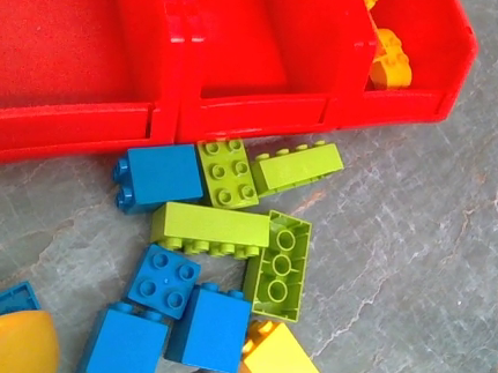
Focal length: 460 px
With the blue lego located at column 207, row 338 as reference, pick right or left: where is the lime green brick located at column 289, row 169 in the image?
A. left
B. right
B. right
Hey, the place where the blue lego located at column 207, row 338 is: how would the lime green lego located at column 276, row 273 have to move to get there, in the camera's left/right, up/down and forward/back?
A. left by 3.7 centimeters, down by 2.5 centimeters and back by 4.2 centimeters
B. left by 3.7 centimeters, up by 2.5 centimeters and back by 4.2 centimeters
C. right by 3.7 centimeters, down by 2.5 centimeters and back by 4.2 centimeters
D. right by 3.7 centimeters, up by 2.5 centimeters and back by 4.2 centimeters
A. left by 3.7 centimeters, down by 2.5 centimeters and back by 4.2 centimeters
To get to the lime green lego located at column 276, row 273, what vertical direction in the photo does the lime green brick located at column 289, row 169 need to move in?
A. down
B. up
A. down
